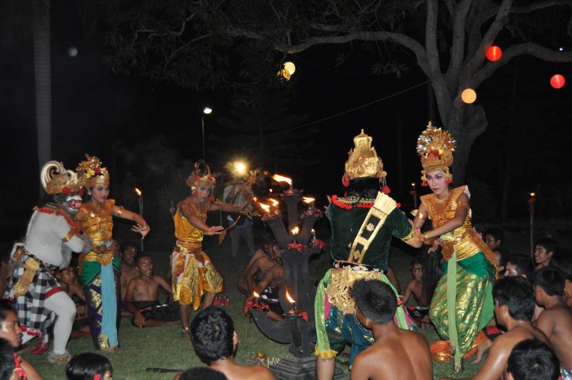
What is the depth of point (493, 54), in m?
10.648
